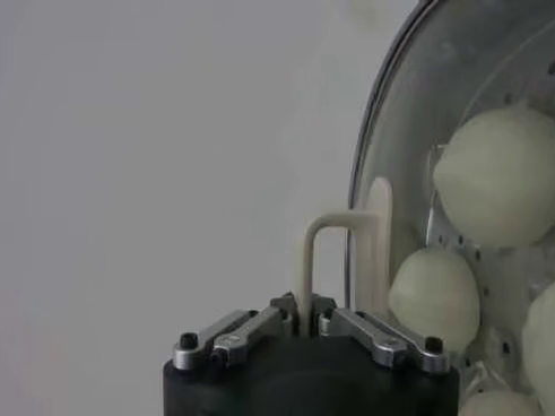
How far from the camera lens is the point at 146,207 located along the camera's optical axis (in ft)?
1.643

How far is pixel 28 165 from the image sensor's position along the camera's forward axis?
1.617ft

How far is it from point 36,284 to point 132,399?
0.647 feet

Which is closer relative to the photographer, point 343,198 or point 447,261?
point 447,261

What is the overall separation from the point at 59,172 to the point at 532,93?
1.718 feet

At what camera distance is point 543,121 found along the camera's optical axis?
19.7 centimetres

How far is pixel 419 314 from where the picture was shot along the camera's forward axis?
26.1 cm

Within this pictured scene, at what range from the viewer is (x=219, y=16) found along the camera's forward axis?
511mm

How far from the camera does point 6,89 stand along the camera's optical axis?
49.4 centimetres

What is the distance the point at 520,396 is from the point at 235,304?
35.6 centimetres

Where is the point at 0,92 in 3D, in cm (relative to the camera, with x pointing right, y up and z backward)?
(-36.4, 15.2, -49.4)

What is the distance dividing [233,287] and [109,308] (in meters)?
0.166

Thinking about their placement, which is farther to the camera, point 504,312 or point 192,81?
point 192,81

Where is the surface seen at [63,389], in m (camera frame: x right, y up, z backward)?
(-0.280, -0.237, -0.488)

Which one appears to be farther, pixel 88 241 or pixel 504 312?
pixel 88 241

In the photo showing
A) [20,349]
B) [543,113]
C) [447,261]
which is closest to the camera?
[543,113]

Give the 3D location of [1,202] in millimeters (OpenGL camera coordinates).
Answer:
(-360, 7, -490)

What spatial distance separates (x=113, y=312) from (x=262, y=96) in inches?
13.87

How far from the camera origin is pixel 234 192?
0.509 meters

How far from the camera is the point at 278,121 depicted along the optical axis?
0.512m

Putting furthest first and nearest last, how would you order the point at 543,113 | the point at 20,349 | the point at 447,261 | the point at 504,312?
the point at 20,349
the point at 447,261
the point at 504,312
the point at 543,113

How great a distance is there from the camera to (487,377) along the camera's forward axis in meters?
0.249

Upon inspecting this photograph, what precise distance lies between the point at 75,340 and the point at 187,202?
232 millimetres
